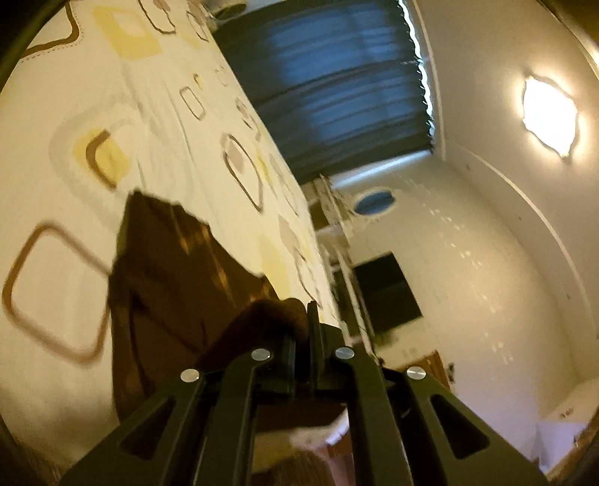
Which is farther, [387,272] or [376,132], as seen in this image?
[376,132]

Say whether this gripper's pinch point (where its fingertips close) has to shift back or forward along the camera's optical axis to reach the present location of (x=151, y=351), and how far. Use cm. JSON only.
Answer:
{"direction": "forward", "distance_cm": 3.5}

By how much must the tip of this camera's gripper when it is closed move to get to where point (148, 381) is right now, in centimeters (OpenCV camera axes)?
(-13.4, 8.0, 1.4)

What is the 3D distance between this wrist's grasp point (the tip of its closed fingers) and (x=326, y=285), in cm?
115.7

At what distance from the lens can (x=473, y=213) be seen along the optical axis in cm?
241.0

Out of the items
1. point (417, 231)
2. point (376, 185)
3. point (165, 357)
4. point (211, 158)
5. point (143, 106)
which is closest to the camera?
point (165, 357)

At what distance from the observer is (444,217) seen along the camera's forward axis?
2.549 metres

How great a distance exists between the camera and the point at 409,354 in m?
1.832

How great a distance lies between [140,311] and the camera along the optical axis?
0.173 meters

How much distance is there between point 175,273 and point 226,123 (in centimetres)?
60.4

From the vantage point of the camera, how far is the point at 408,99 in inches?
100.10

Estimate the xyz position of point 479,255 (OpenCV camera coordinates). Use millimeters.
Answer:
(2096, 48, 2097)

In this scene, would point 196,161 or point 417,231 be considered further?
point 417,231

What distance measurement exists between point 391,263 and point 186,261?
233.1cm

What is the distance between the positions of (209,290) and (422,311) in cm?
228.2

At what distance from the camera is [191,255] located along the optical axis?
0.285m

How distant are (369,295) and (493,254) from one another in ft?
5.459

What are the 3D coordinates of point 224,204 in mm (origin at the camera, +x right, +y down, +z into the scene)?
(-161, -97, 453)

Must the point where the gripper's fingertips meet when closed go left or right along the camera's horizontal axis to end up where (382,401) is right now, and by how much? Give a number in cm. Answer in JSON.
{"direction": "right", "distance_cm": 2.3}

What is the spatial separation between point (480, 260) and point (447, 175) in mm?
1550

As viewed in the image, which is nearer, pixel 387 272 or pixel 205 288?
pixel 205 288

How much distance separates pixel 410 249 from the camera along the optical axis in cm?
248.8

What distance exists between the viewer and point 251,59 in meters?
1.920

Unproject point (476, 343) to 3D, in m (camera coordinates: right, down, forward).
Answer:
(1.735, 0.920, 1.641)

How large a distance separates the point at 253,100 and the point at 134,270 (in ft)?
9.415

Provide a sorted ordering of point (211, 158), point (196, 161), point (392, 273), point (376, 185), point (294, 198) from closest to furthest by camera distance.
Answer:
point (196, 161) < point (211, 158) < point (294, 198) < point (392, 273) < point (376, 185)

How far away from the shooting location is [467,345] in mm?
1673
